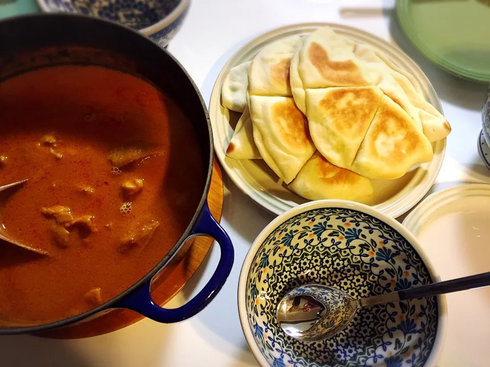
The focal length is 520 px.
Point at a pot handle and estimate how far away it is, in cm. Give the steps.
Location: (203, 295)
Edges: (149, 318), (229, 237)
Apparent size = sqrt((229 - 149)^2 + (318 - 237)^2) = 114 px
Actual size ≈ 9.0 cm
Distance from the camera = focal length * actual size / apparent size = 520 * 9.0 / 114 = 41.1 cm
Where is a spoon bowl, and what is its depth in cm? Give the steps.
Location: (315, 312)
Edges: (277, 317), (357, 307)
Apparent size = sqrt((357 - 277)^2 + (317 - 307)^2) = 81 px
Actual size ≈ 7.6 cm
Distance from the camera = focal length * actual size / apparent size = 520 * 7.6 / 81 = 48.8 cm
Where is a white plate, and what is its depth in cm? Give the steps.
Location: (266, 178)
Edges: (209, 114), (442, 157)
Apparent size = sqrt((442 - 209)^2 + (157 - 114)^2) = 237 px
Actual size ≈ 25.4 cm
Distance from the camera = focal length * actual size / apparent size = 520 * 25.4 / 237 = 55.7 cm
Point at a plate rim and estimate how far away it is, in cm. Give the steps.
Location: (304, 28)
Edges: (212, 89), (445, 148)
Apparent size = sqrt((445 - 212)^2 + (148 - 89)^2) = 240 px
Actual size ≈ 26.6 cm
Distance from the camera = focal length * actual size / apparent size = 520 * 26.6 / 240 = 57.6 cm
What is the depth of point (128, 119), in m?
0.523
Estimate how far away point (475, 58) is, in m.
0.639
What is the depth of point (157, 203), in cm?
48.9
